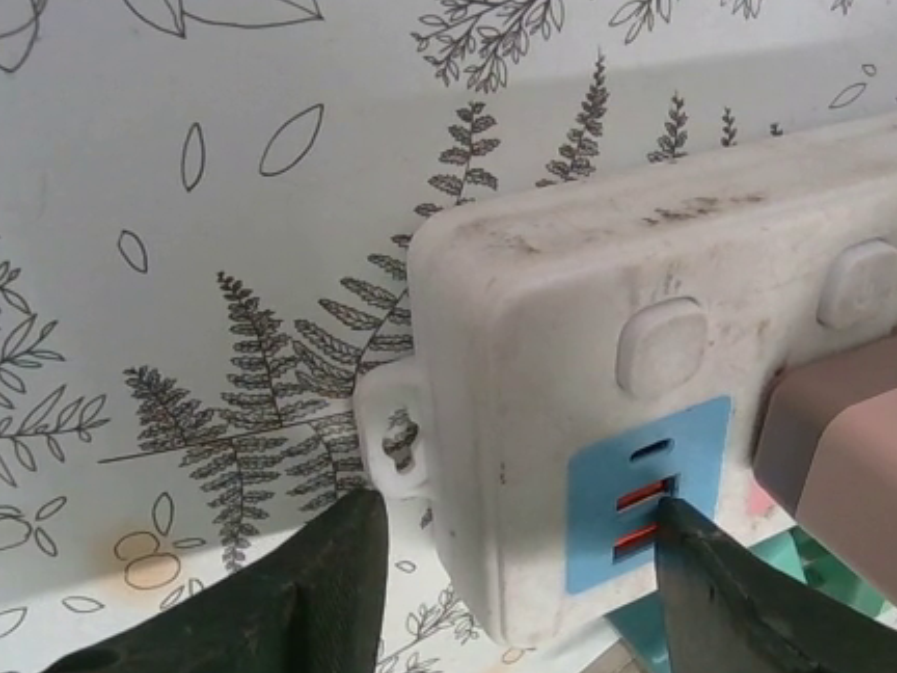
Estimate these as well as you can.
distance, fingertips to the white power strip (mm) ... 46
